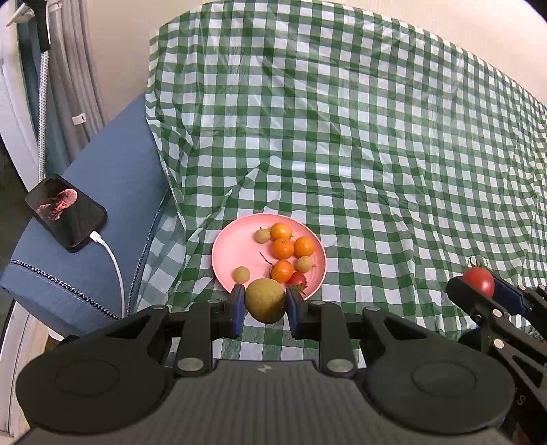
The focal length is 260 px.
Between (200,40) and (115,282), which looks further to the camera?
(200,40)

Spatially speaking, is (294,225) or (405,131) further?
(405,131)

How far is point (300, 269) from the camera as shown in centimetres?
42.9

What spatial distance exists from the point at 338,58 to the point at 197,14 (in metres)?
0.41

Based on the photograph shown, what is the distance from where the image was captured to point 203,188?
54.6cm

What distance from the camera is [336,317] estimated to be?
0.09 meters

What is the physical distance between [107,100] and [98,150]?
2.263 feet

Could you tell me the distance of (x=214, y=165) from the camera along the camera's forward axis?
0.59m

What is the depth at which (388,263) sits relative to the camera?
0.46 metres

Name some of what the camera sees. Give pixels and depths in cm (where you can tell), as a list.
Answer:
- small tomato (296, 279)
- green-checked cloth (359, 137): 62.0 cm
- pink plate (232, 250): 45.0 cm
- phone (65, 216): 26.4 cm
- brown-green fruit (265, 300): 12.4 cm
- blue seat (113, 192): 33.6 cm

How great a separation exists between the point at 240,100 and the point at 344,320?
2.090ft

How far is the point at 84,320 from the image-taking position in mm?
230

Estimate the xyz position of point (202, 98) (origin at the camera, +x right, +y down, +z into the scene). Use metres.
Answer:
(-0.165, -0.330, 0.572)

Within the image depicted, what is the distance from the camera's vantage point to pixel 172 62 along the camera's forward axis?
1.685 ft

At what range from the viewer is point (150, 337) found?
69 mm

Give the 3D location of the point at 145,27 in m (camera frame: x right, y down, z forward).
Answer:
(-0.428, -0.706, 0.609)

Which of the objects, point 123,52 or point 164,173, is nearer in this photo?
point 164,173

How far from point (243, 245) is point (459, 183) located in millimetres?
650
